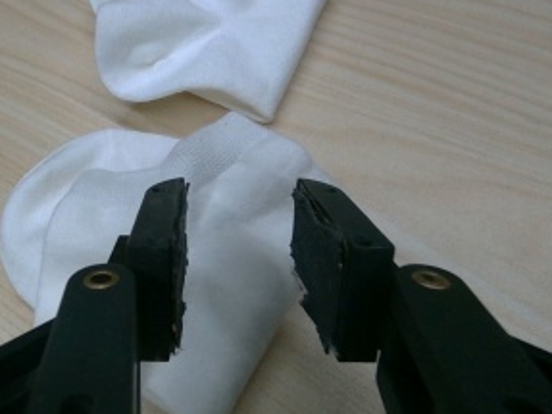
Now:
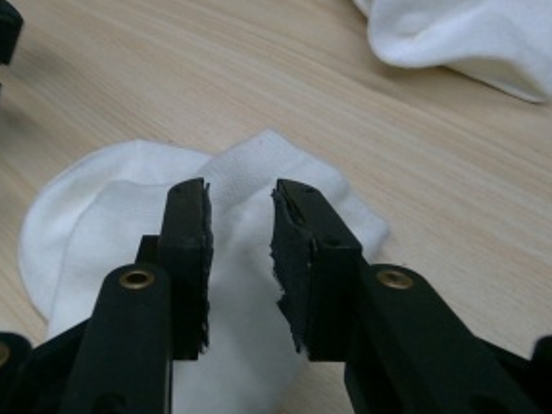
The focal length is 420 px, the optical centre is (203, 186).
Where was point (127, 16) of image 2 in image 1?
out of view
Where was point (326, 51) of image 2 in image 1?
[83, 84]
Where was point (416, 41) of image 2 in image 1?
[153, 71]
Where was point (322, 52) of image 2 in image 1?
[79, 87]
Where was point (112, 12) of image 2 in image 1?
out of view
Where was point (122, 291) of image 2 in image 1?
on the gripper
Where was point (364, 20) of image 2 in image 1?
hidden
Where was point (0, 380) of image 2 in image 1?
on the gripper
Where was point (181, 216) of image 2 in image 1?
on the gripper
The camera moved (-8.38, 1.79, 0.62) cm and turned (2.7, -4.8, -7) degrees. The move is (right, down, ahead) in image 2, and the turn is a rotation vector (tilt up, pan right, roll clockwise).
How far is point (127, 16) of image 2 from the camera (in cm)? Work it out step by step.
Match in image 1: out of view, so can't triangulate
Depth: about 20.6 cm
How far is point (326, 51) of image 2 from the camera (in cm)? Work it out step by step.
Match in image 1: (83, 84)
Lens distortion: small
Corrected for the turn = (83, 84) rotated by (-2.7, 4.8, 7) degrees = (133, 95)
Parallax in x = 133 - 326 = -193 px
Pixels from centre = 133 - 203 = -70 px
Depth = (focal length * move right - pixels from centre * move ahead) / parallax = (420 * (-8.38) - (-70) * 0.62) / (-193) = (-3519.6 - (-43.4)) / (-193) = -3476.2 / (-193) = 18.0 cm
